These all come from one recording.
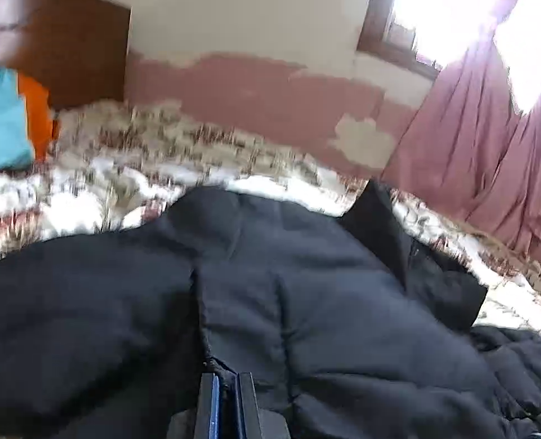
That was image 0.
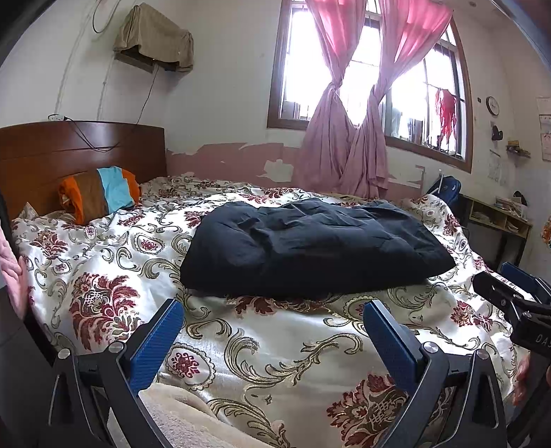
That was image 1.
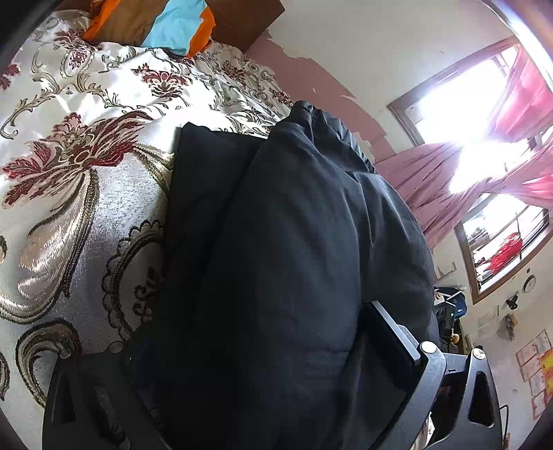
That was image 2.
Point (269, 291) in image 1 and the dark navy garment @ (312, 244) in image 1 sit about 10 centimeters from each other.
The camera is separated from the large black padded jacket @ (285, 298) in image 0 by 18 centimeters.
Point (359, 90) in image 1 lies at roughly 135 centimeters from the camera.
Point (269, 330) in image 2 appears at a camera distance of 7 centimeters.
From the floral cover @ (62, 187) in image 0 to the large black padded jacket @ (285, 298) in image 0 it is 54 centimeters.
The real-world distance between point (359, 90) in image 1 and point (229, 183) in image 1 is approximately 121 centimeters.
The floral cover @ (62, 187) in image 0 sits 54 centimeters from the camera.
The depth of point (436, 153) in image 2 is 88 centimeters.
